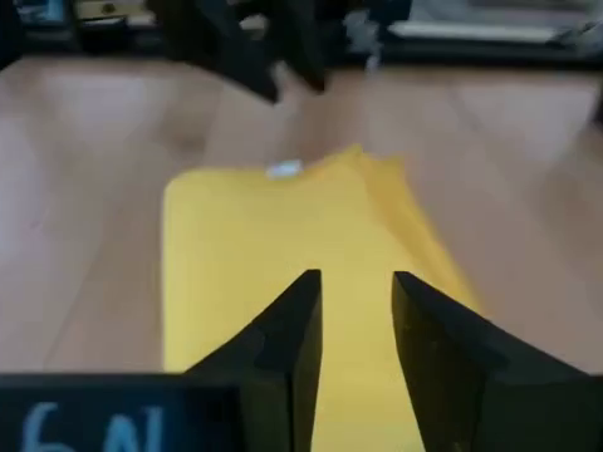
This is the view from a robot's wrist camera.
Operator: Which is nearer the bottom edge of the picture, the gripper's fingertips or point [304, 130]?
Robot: the gripper's fingertips
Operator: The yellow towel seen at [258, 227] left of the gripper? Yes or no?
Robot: yes
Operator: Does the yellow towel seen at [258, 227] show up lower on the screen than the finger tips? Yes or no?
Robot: no
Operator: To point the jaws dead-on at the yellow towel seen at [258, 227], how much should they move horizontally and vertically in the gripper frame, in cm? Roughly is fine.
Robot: left by 5 cm; down by 3 cm
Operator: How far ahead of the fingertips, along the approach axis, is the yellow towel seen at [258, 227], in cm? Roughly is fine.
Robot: 14 cm
